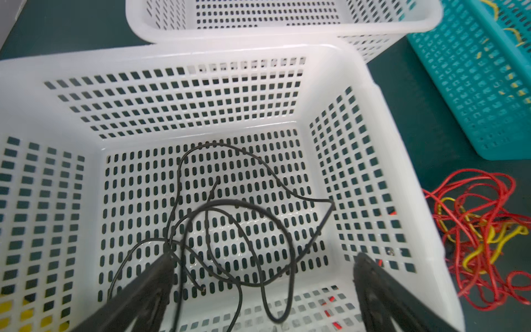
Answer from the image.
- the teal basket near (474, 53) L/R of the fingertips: right
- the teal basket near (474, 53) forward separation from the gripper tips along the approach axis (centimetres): 21.1
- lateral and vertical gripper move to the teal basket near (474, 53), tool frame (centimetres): 28.4 right, then 9.4 up
